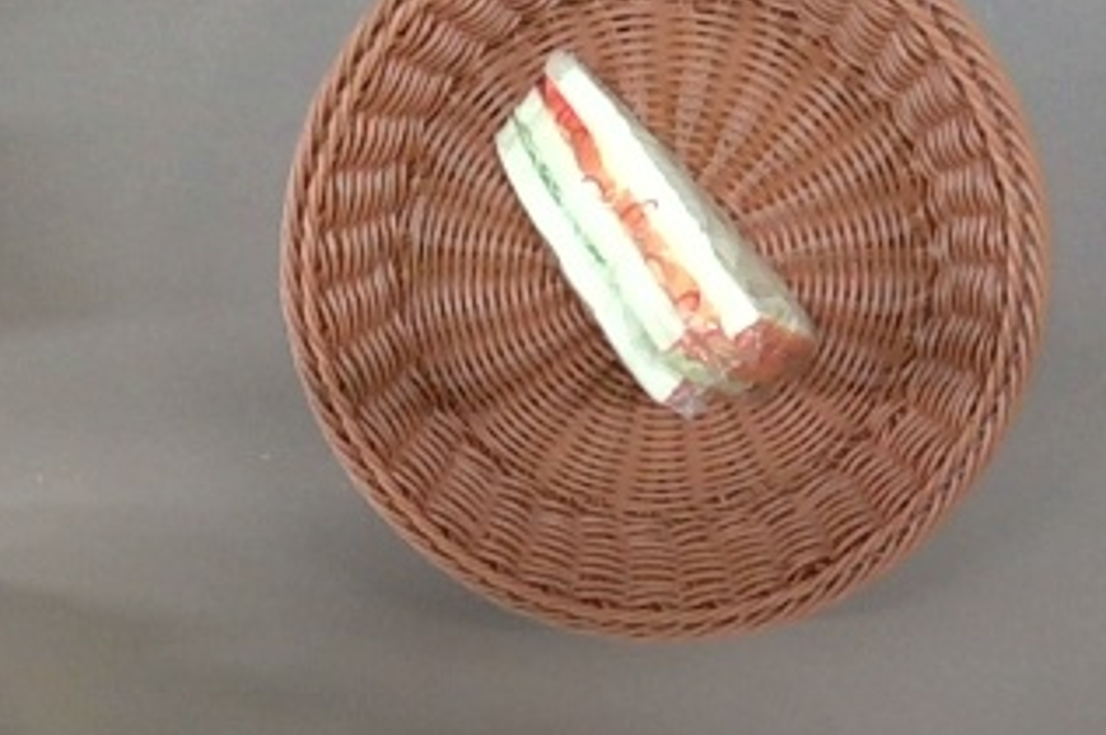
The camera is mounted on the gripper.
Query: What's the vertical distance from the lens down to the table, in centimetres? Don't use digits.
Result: Fifty-eight centimetres.
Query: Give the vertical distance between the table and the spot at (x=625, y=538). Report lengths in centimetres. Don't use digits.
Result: Two centimetres.
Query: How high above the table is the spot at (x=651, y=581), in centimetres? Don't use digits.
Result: Four centimetres.
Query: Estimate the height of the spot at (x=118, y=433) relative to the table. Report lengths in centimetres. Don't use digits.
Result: Zero centimetres.
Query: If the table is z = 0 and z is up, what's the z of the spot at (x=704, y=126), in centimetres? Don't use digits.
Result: Two centimetres.
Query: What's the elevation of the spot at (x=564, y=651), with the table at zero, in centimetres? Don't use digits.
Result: Zero centimetres.
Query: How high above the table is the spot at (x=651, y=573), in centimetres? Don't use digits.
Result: Three centimetres.
